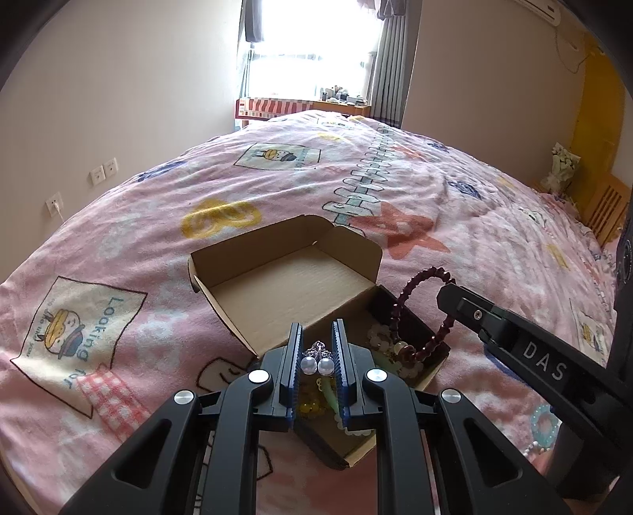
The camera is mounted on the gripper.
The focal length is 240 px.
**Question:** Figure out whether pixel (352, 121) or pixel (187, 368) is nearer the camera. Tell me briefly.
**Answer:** Going with pixel (187, 368).

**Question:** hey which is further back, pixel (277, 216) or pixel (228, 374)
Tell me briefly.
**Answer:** Farther: pixel (277, 216)

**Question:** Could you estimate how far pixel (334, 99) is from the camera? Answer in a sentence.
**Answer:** I'd estimate 162.4 centimetres.

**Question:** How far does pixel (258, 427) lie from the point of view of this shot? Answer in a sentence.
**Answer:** I'd estimate 6.5 centimetres.

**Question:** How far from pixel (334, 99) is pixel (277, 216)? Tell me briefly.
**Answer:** Somewhere around 185.7 centimetres.

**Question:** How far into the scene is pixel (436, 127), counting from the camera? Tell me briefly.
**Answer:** Around 144.5 centimetres.

